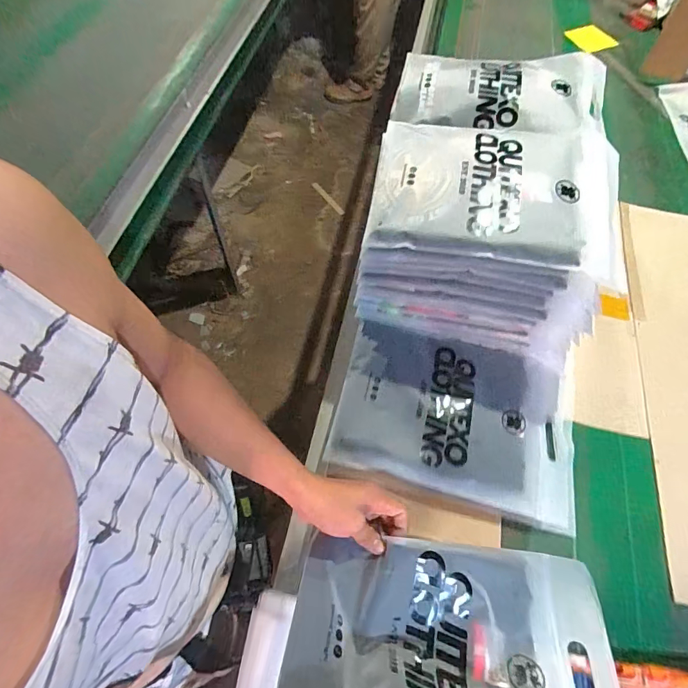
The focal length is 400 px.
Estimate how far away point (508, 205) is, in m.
0.561
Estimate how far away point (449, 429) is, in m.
0.604
